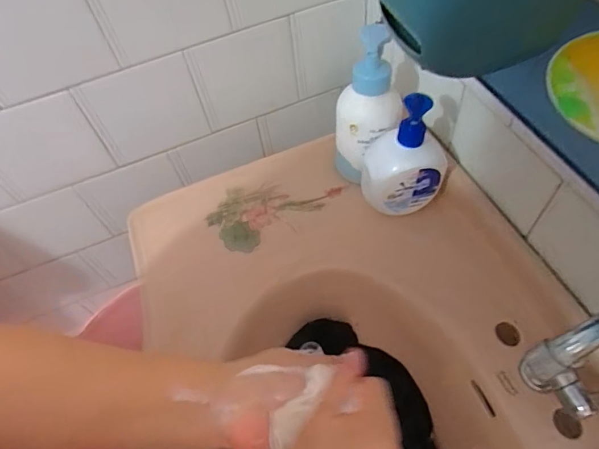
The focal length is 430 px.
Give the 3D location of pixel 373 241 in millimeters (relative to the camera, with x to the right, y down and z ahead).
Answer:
(94, 22, 551)

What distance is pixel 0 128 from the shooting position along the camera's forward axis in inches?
21.63

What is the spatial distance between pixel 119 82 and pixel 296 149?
253 millimetres

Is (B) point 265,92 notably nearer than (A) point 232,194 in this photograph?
No

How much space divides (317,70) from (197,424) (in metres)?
0.546

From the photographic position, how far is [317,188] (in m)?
0.602

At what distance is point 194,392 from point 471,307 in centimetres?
32.8

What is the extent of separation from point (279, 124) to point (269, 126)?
16mm

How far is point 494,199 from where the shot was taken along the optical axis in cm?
51.0

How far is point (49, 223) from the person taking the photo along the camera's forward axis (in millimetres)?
695

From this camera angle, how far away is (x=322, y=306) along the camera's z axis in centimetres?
54.6

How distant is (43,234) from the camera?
27.85 inches

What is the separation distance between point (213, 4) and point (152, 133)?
0.210 metres

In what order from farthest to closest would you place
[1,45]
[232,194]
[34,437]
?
[232,194] → [1,45] → [34,437]

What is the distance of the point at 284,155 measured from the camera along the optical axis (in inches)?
24.98

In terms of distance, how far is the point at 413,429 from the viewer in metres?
0.537

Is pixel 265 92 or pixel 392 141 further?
pixel 265 92

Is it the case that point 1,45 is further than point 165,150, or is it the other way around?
point 165,150

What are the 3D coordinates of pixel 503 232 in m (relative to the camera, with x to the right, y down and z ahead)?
(0.236, 0.010, 0.503)

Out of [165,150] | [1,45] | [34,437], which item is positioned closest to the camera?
[34,437]

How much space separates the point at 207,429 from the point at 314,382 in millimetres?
85

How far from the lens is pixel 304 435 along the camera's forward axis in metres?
0.320

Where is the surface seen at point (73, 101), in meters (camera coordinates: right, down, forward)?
(-0.292, -0.159, 0.561)
